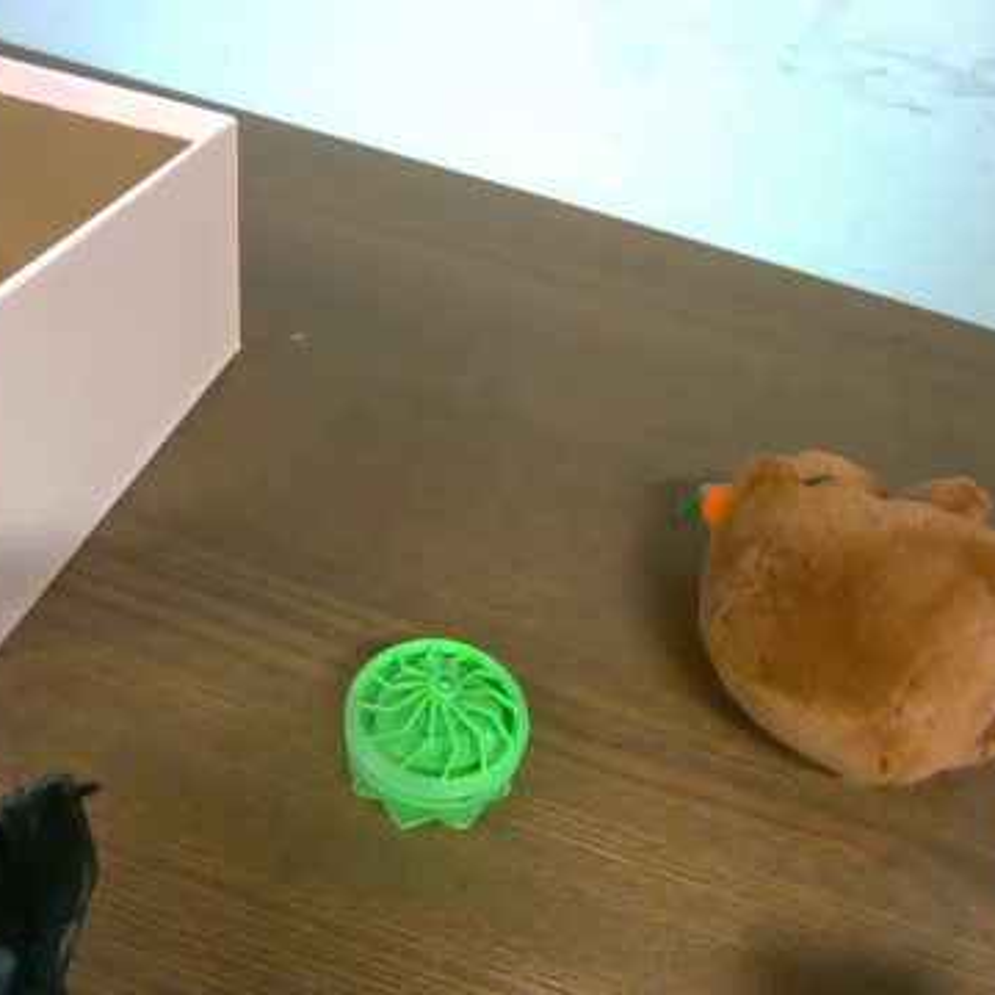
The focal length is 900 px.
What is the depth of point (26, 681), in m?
0.262
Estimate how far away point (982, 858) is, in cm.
28.0
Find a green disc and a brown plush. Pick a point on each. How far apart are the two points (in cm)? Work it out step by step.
Green disc: pixel (438, 725), depth ≈ 24.7 cm
Brown plush: pixel (880, 623), depth ≈ 25.0 cm
Offset in the image plane ≈ 12.6 cm
Depth offset = 25.0 - 24.7 = 0.3 cm
Distance = √(offset in the image plane² + depth offset²) = √(12.6² + 0.3²) = 12.6 cm
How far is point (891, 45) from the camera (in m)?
0.518
